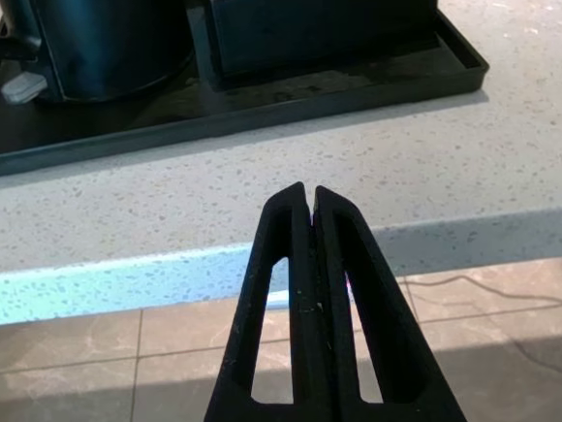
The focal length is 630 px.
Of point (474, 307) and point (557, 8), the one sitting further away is point (474, 307).
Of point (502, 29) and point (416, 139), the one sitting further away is point (502, 29).
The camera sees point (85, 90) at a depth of 46.4 centimetres.
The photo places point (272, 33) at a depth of 47.1 centimetres.
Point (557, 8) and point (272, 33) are 23.8 centimetres apart.
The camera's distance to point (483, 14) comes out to 52.9 centimetres.
